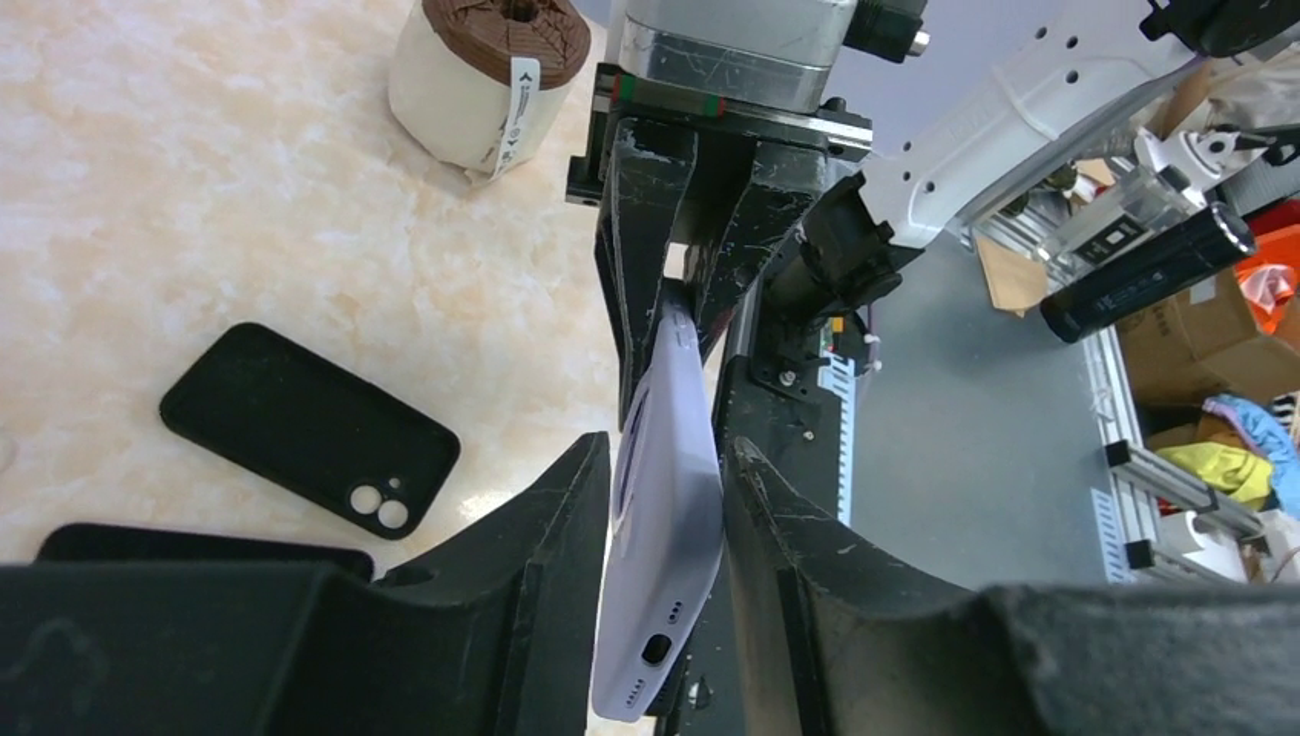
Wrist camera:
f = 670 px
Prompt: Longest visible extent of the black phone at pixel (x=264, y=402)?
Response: about 15.2 centimeters

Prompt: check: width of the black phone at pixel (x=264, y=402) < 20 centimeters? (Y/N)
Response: Y

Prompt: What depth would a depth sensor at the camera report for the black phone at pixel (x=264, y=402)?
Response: about 37.9 centimeters

